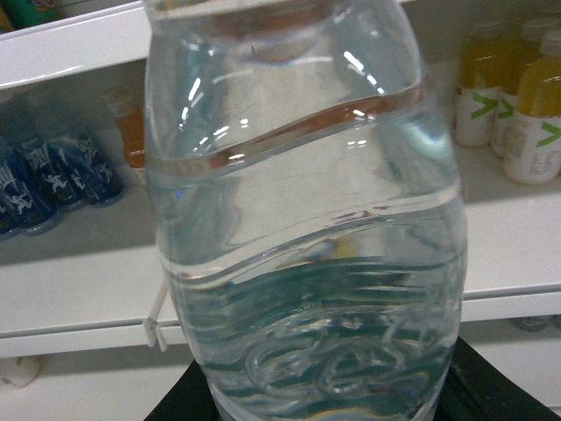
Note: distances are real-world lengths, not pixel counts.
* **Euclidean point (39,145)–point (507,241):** 713 millimeters
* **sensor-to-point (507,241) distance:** 400 millimeters
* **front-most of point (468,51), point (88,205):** Point (468,51)
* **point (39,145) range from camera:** 586 millimeters
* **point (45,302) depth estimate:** 472 millimeters
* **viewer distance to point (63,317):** 440 millimeters
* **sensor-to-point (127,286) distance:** 463 millimeters
